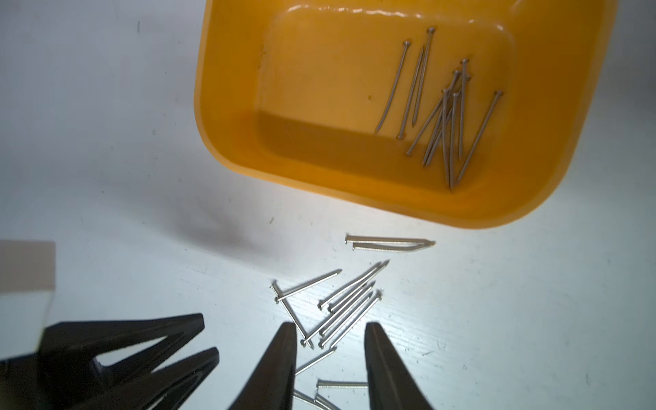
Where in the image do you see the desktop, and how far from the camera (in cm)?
(107,177), 27.7 cm

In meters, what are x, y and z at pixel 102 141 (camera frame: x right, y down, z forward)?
(-0.271, -0.068, 0.275)

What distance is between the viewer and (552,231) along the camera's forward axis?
0.609ft

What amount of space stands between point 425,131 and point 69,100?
0.414 meters

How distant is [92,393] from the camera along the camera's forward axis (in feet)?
0.417

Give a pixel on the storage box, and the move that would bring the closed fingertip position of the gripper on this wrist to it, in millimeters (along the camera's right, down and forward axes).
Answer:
(227, 134), offset (-83, -102, 93)

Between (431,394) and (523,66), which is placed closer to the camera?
(523,66)

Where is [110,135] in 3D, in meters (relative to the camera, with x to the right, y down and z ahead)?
(-0.258, -0.074, 0.272)

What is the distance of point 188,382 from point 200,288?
136mm

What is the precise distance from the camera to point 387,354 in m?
0.074

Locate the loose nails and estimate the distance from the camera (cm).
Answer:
[350,305], 22.2 cm

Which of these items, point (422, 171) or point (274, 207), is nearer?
point (422, 171)

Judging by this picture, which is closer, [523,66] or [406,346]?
[523,66]

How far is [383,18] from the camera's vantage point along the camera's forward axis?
198 mm

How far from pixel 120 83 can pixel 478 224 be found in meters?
0.380

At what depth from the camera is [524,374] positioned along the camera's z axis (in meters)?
0.196

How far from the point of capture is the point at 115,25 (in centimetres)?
26.1

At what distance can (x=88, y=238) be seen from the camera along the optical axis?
28.9cm

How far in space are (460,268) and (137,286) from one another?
35.6cm

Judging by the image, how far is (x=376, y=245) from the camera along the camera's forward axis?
0.703ft
